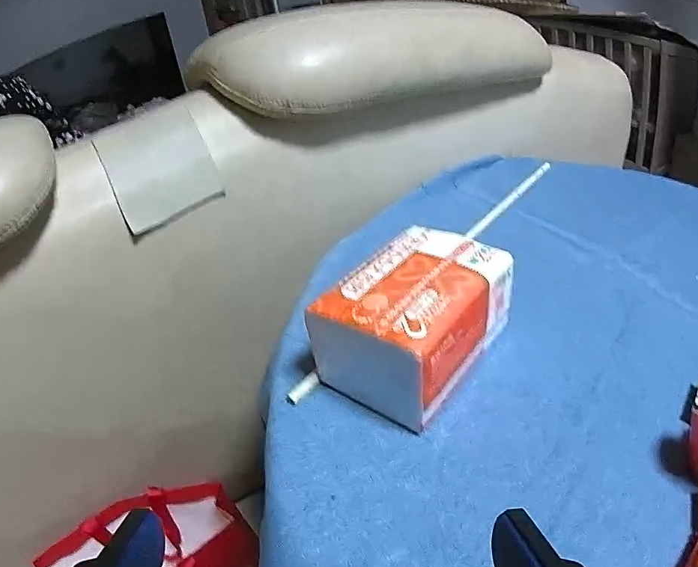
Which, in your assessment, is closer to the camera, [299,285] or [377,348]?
[377,348]

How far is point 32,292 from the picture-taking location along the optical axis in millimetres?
374

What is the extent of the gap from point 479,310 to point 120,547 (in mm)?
256

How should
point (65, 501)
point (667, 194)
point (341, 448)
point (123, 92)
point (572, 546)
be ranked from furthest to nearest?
point (123, 92), point (667, 194), point (65, 501), point (341, 448), point (572, 546)

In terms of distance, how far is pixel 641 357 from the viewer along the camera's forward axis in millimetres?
310

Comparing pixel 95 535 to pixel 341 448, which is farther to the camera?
pixel 95 535

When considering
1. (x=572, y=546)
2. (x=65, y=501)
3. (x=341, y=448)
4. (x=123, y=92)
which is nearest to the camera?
(x=572, y=546)

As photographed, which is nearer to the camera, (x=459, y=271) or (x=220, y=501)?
(x=459, y=271)

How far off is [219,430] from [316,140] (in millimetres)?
401

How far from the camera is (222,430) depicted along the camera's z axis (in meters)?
0.597

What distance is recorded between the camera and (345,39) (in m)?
0.453

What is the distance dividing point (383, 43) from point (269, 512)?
18.64 inches

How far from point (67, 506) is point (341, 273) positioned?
48.4 cm

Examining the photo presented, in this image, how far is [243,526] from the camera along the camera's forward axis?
555 millimetres

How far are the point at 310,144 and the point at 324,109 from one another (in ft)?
0.154

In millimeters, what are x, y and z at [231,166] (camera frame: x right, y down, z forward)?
(-119, -126, 461)

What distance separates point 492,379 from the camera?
31.0cm

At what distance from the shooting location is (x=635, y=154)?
5.807ft

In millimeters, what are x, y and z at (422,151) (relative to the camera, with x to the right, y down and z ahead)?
(95, -175, 581)

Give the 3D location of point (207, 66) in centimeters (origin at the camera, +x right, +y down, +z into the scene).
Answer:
(-15.1, -25.4, 46.4)

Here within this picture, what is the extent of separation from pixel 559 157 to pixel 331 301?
64.6cm

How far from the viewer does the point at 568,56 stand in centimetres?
72.2

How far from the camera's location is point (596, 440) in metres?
0.254
